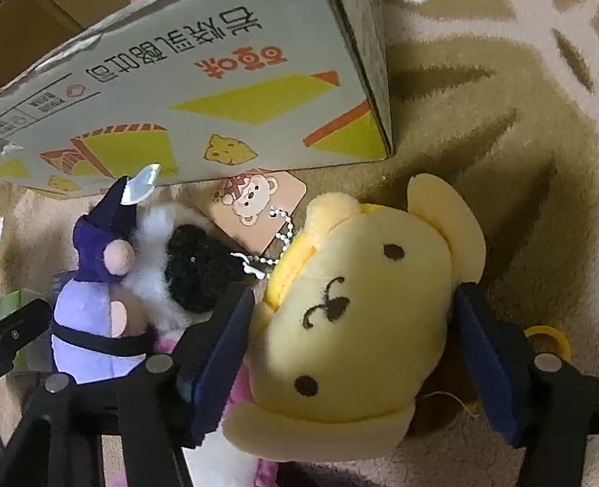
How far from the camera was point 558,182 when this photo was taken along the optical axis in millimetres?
125

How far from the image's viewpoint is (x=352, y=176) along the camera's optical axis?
0.16 meters

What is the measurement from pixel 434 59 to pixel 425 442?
171 millimetres

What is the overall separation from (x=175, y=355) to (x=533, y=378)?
0.271 ft

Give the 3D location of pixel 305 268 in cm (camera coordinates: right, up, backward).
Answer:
(0.2, -0.8, -11.9)

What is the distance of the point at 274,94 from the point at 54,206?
0.22 metres

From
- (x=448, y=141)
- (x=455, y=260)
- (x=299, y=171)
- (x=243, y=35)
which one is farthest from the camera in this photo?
(x=299, y=171)

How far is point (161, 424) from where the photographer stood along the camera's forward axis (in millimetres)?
66

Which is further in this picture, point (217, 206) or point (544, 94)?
point (217, 206)

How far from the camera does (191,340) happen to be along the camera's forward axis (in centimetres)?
9.1

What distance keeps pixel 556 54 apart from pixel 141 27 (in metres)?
0.18

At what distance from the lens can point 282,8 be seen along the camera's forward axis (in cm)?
7.3

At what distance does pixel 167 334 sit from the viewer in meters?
0.15

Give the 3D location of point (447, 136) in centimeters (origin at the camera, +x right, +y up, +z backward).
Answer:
(6.3, 4.5, -14.7)

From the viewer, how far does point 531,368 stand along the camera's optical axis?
70 millimetres

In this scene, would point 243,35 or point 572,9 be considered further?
point 572,9

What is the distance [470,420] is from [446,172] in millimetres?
101

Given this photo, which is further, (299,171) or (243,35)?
(299,171)

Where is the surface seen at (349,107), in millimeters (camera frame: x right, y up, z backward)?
(16, 45, -117)

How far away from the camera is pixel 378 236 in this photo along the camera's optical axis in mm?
113

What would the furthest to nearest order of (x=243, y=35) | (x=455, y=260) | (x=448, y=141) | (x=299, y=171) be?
(x=299, y=171)
(x=448, y=141)
(x=455, y=260)
(x=243, y=35)

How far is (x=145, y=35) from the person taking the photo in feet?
0.26

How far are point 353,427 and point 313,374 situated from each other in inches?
0.83
